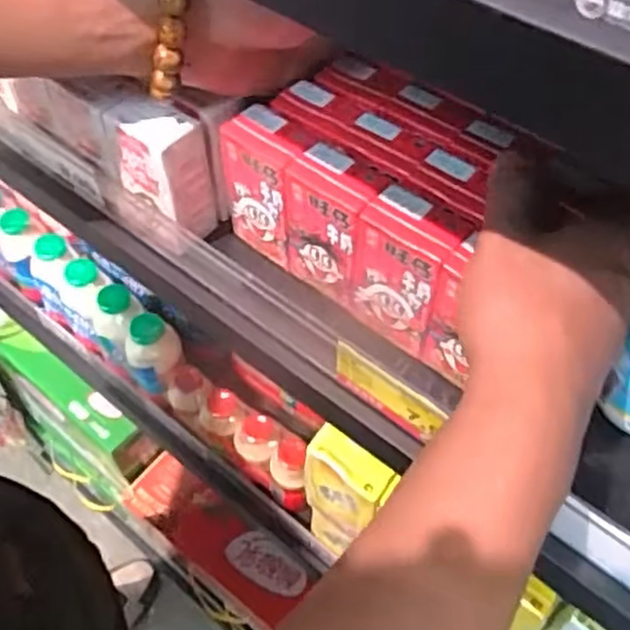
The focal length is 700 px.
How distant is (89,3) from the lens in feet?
1.065

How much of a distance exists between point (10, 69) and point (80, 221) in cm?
14.1

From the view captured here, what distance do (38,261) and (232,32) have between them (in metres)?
0.483

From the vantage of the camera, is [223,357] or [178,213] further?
[223,357]

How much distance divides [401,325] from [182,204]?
0.146m

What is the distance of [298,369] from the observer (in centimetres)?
40.4

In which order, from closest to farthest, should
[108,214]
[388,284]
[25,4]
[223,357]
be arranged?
[25,4] < [388,284] < [108,214] < [223,357]

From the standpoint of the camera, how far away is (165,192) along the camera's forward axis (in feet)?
1.318

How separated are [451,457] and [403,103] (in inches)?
9.03

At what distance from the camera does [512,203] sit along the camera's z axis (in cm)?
30.6

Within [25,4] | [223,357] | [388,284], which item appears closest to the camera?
[25,4]

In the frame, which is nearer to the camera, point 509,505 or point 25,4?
point 509,505

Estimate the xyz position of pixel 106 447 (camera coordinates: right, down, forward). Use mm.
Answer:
(-265, 169, 898)

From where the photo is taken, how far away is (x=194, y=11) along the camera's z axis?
13.29 inches

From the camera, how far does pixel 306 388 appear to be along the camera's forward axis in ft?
1.341

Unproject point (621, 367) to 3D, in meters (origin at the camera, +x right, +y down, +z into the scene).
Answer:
(0.150, 0.026, 0.339)

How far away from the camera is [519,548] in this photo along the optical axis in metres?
0.228

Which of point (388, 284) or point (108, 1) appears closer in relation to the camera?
point (108, 1)

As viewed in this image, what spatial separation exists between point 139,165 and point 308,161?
103 millimetres

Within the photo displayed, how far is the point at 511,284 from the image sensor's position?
0.272 metres

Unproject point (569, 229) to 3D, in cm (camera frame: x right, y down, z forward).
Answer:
(10.4, -3.5, 28.3)

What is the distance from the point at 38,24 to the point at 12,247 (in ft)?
1.641

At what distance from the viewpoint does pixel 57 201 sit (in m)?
0.483
